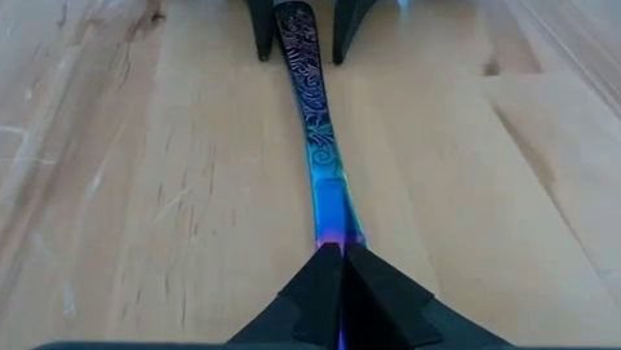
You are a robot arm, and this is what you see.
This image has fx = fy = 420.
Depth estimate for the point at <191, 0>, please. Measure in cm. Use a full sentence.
The point at <191, 0> appears at a camera distance of 24.9 cm.
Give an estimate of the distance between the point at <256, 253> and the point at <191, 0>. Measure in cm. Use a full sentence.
In the real scene, the point at <256, 253> and the point at <191, 0> are separated by 18.3 cm, point to point.
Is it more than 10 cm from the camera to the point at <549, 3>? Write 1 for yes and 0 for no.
1
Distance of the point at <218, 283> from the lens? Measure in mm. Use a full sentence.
In camera coordinates, the point at <218, 283> has a depth of 120 mm.
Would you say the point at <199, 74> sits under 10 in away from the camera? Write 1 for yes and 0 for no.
1
